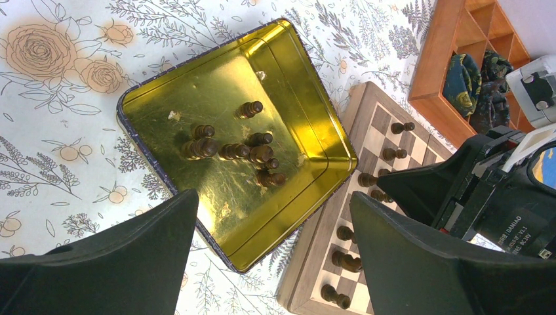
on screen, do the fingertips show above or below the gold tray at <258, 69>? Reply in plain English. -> The fingertips appear below the gold tray at <258, 69> in the image.
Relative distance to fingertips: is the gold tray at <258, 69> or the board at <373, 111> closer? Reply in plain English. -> Closer one's the gold tray.
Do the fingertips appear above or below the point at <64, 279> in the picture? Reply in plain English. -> In the picture, the fingertips are above the point at <64, 279>.
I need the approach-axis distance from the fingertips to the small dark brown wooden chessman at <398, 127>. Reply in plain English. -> Something like 18.7 centimeters.
